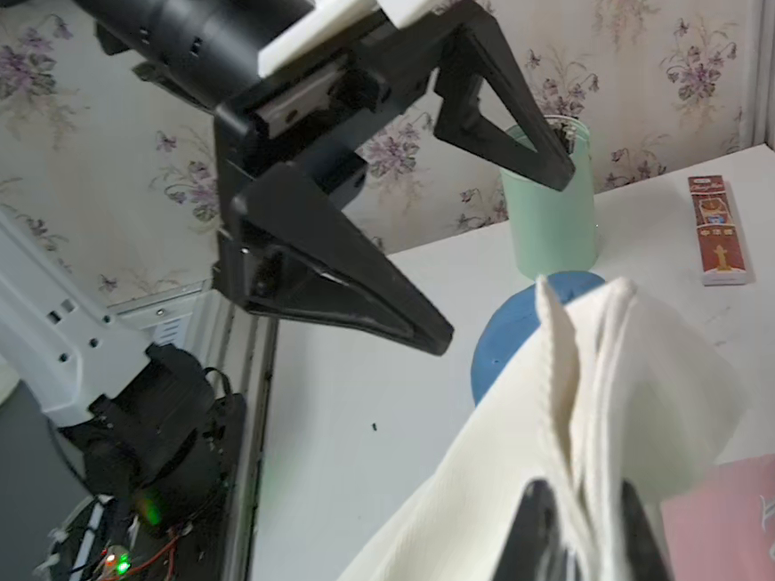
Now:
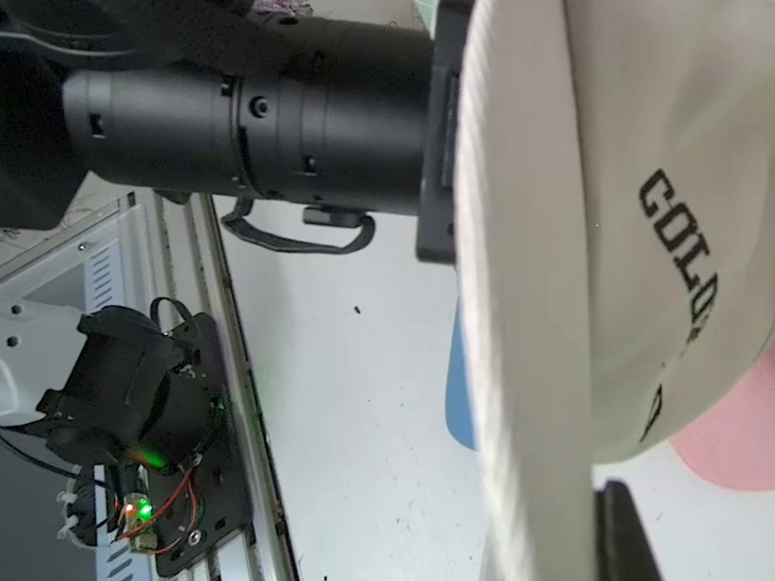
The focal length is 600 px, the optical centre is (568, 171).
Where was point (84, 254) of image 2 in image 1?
[160, 318]
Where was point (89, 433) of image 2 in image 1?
[120, 452]
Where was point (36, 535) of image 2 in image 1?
[15, 567]
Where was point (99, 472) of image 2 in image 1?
[95, 516]
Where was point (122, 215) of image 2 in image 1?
[200, 295]
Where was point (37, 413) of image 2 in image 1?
[88, 413]
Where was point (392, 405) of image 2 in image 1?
[380, 528]
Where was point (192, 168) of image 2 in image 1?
moved
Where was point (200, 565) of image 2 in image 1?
out of view
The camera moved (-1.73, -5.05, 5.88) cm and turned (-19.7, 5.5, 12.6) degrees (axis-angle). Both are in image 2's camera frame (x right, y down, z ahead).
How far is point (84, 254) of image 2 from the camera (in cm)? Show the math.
Same point in image 1: (160, 318)
Lens distortion: small, but non-square pixels can throw off triangulation
Estimated depth ≈ 65.2 cm
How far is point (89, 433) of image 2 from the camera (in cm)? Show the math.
Same point in image 1: (120, 452)
Lens distortion: small, but non-square pixels can throw off triangulation
Estimated depth ≈ 40.3 cm
